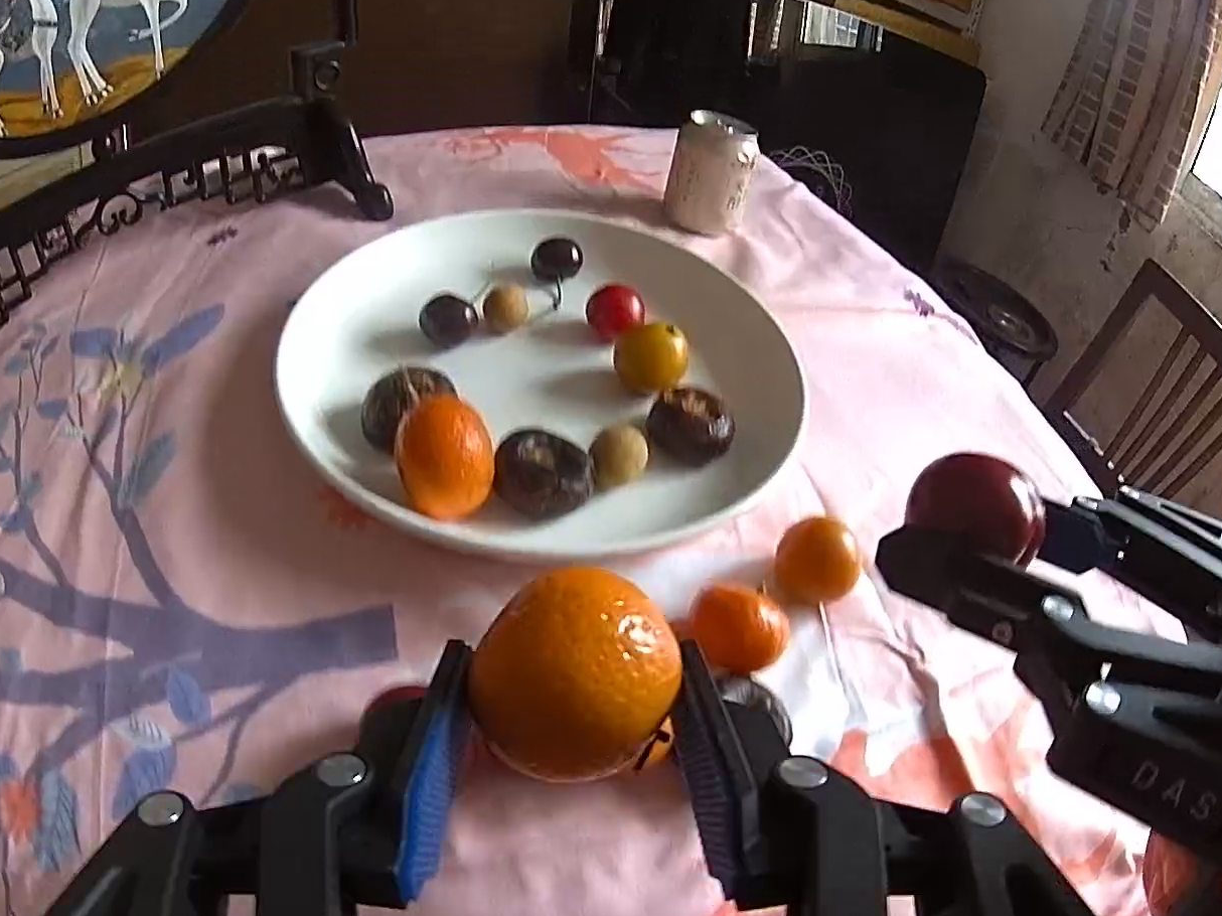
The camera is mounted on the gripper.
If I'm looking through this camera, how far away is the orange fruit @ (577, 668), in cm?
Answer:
Approx. 9.6 centimetres
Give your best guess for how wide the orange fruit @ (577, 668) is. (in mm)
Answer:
Approx. 34 millimetres
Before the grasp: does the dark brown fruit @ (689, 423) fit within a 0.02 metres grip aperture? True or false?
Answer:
False
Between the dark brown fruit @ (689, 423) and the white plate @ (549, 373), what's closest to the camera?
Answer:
The dark brown fruit
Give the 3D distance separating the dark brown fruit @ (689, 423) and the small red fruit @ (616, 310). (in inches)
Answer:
Approx. 3.2 inches
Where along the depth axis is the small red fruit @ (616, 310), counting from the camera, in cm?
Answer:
Approx. 31.1 centimetres
